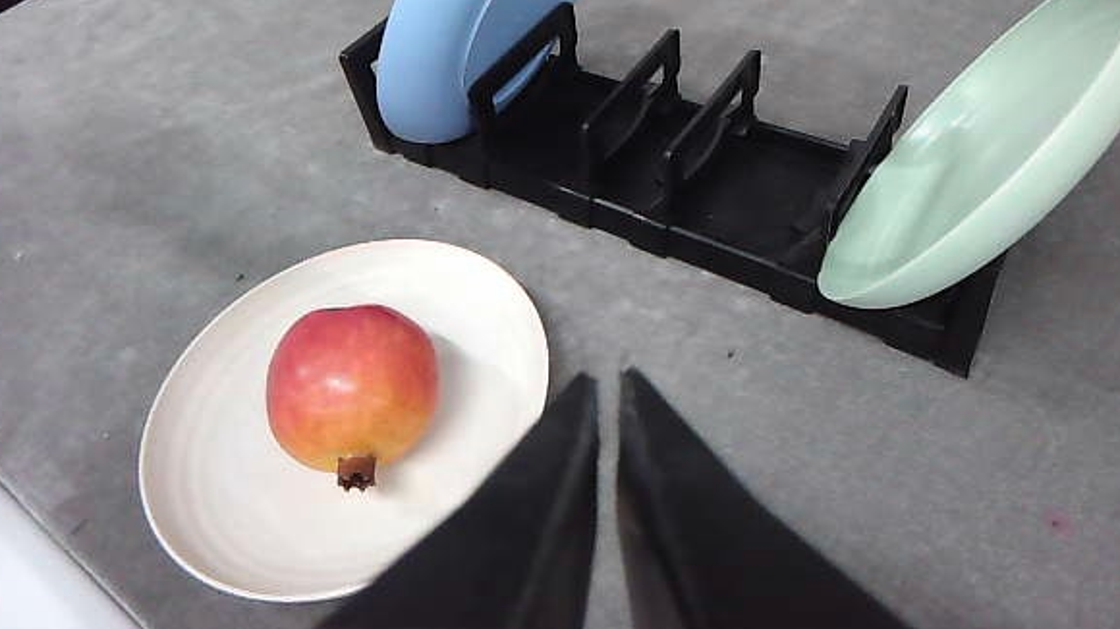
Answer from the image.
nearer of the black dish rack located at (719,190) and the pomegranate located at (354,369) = the pomegranate
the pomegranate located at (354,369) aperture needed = 7.8cm
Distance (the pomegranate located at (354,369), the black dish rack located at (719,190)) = 24.1cm
